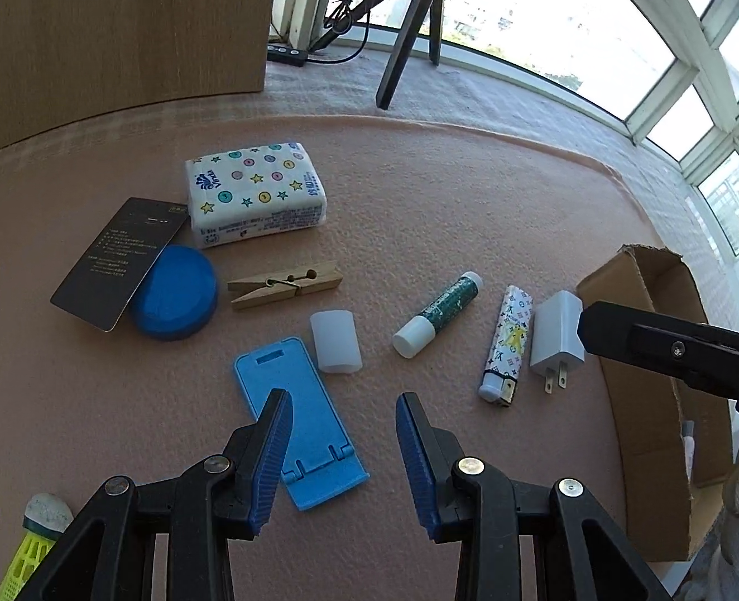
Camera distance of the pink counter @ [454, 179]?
Approximately 269mm
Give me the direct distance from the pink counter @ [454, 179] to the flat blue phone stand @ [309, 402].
Approximately 212mm
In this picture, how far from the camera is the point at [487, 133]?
Approximately 325mm
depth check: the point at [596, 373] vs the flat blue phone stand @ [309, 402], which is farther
The point at [596, 373]
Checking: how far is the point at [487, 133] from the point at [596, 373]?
Approximately 261mm
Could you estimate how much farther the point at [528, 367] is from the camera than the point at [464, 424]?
Approximately 30mm
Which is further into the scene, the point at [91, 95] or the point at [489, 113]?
The point at [489, 113]
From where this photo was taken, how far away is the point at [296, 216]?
Approximately 184mm
